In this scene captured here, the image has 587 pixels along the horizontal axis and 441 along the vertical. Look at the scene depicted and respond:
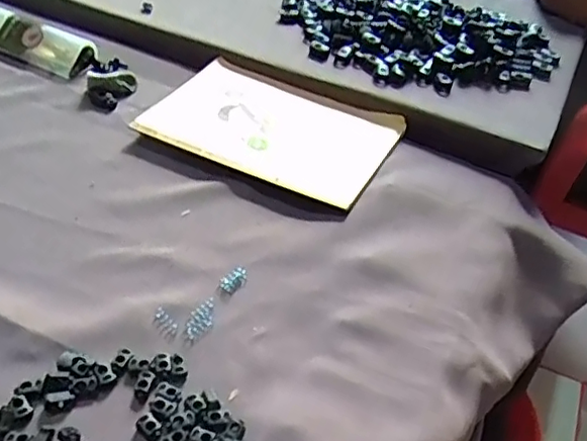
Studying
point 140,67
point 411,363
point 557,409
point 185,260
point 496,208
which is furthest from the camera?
point 557,409

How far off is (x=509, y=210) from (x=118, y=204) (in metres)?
0.321

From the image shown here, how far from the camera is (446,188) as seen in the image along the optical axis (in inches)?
20.31

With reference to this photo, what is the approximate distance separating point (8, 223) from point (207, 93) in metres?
0.221

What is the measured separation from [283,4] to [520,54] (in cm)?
28.1

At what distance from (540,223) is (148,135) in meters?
0.351

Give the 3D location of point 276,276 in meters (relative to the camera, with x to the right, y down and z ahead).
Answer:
(-0.012, 0.040, 0.436)

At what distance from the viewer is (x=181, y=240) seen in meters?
0.461

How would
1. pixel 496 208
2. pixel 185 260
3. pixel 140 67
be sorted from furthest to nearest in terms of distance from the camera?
pixel 140 67 → pixel 496 208 → pixel 185 260

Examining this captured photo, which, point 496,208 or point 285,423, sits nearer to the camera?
point 285,423

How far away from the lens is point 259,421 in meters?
0.349

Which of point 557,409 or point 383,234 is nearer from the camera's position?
point 383,234

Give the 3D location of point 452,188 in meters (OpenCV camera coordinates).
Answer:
(0.137, -0.028, 0.519)

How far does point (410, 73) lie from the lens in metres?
0.608

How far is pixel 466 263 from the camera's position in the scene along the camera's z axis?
45.9 centimetres

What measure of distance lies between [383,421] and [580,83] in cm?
47.0

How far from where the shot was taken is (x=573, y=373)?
39.19 inches

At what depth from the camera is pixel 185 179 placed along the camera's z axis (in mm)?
514

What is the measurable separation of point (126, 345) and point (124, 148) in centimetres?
21.2

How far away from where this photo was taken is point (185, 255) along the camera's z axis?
451 mm

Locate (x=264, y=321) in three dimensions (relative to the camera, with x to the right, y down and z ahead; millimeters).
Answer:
(-19, 67, 409)

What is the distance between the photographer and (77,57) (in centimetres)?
62.0

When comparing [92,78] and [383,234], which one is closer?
[383,234]
